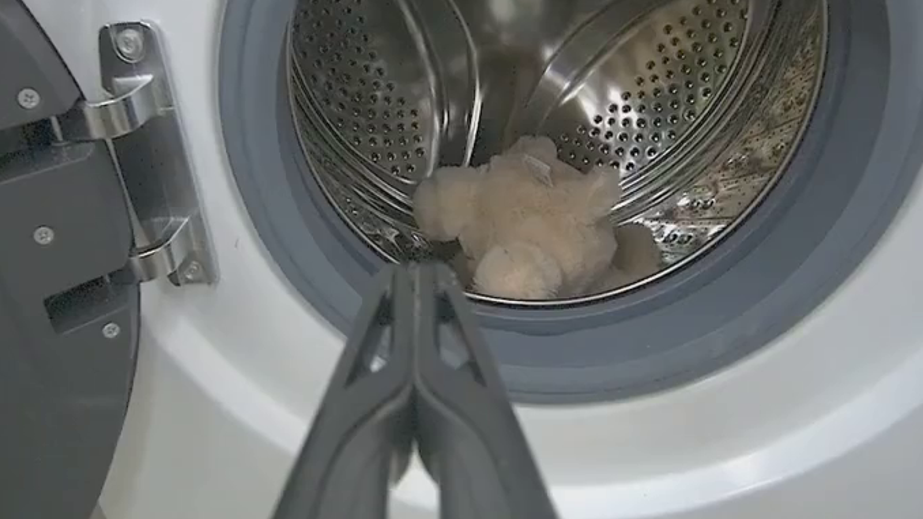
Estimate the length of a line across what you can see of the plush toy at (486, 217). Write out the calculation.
Actual span ≈ 16.6 cm
Opposite edges: (415, 217), (609, 217)
Apparent span = 609 − 415 = 194 px
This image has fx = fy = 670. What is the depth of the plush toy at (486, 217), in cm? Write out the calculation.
Distance from the camera = focal length × actual span / apparent span = 670 × 16.6 / 194 = 57.3 cm
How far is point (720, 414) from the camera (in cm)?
40.5
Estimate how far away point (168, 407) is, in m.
0.403
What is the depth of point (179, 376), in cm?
39.0
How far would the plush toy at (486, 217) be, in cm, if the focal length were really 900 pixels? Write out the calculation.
Distance from the camera = focal length × actual span / apparent span = 900 × 16.6 / 194 = 77.0 cm
